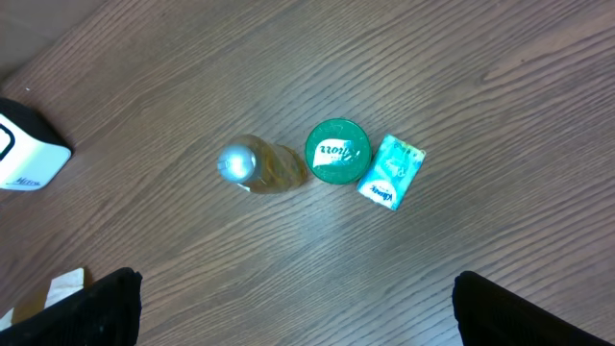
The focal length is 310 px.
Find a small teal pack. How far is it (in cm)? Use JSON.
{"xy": [385, 182], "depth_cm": 34.7}
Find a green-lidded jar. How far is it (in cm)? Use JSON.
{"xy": [338, 148], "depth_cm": 29.7}
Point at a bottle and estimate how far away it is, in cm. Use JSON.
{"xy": [259, 164], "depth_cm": 24.0}
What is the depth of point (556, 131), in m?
0.342
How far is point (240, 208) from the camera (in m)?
0.409
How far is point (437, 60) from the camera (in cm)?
36.6
